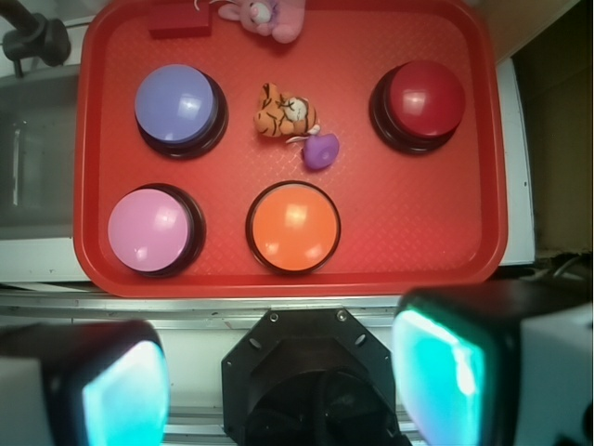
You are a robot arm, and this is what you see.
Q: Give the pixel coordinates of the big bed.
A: Can't see any big bed.
Q: If I'm looking through this camera, how far away is the point at [148, 98]? Use inches. Digits only.
A: 10.3
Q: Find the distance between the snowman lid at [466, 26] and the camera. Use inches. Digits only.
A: No snowman lid visible.
Q: Where in the image can you see the tray?
A: [390, 242]
Q: Find the depth of the point at [122, 60]. Use inches. Digits only.
A: 11.6
